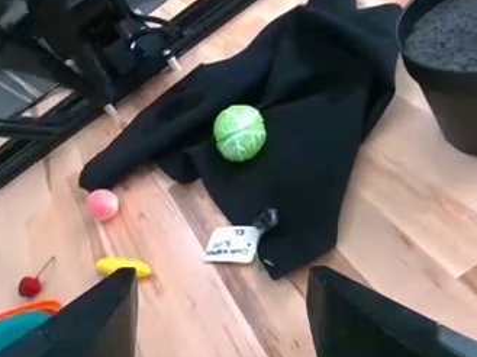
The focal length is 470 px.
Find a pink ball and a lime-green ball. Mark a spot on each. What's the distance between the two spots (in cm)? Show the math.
Pink ball: pixel (103, 202), depth ≈ 50.3 cm
Lime-green ball: pixel (238, 124), depth ≈ 44.0 cm
Offset in the image plane ≈ 15.5 cm
Depth offset = 50.3 - 44.0 = 6.3 cm
Straight-line distance = √(offset in the image plane² + depth offset²) = √(15.5² + 6.3²) = 16.7 cm
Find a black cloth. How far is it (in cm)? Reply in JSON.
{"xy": [312, 73], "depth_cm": 46.2}
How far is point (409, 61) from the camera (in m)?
0.31
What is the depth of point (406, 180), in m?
0.37
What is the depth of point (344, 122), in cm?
41.1
